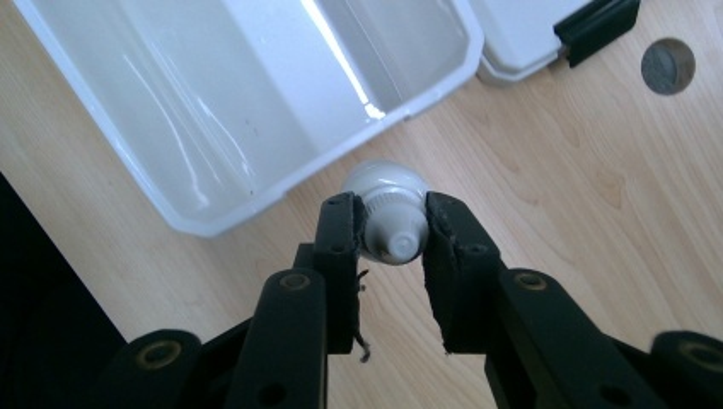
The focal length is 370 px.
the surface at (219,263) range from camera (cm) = 30.0
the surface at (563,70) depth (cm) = 31.2
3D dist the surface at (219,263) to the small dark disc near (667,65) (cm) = 41.7
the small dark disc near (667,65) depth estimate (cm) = 31.9
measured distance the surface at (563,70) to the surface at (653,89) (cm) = 8.4
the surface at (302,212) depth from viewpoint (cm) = 30.2
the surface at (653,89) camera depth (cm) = 31.9
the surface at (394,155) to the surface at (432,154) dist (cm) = 3.1
